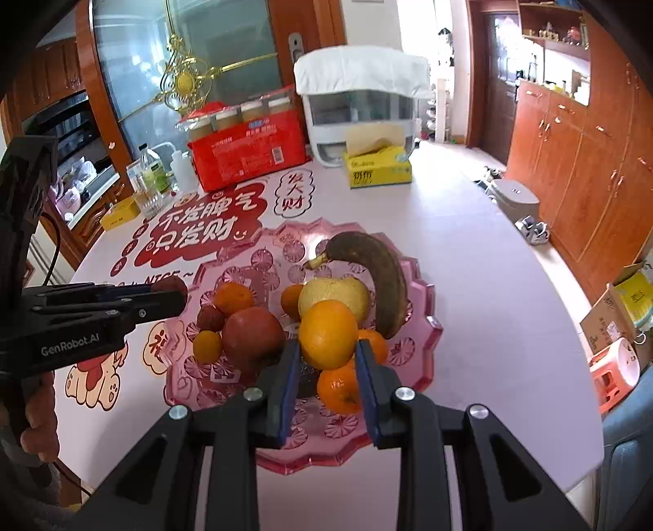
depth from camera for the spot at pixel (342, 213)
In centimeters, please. 43.3 centimetres
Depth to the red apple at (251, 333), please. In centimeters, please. 22.1 centimetres
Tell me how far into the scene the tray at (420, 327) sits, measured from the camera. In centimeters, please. 20.7 centimetres
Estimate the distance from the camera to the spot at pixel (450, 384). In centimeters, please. 22.2 centimetres
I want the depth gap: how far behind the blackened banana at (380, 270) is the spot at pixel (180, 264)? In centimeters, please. 17.2 centimetres
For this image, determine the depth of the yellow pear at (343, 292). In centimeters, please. 22.4 centimetres
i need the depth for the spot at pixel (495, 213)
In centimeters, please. 39.1 centimetres
